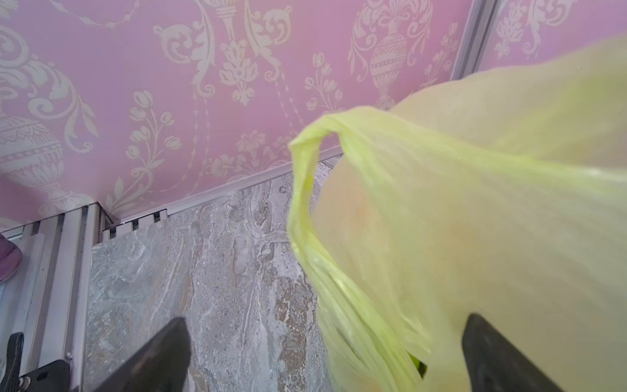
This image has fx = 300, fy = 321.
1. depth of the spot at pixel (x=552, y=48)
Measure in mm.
466
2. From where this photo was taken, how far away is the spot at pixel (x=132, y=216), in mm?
506
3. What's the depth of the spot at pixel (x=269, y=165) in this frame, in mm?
569
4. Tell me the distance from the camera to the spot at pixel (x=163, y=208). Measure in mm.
511
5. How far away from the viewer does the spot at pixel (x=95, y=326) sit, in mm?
354
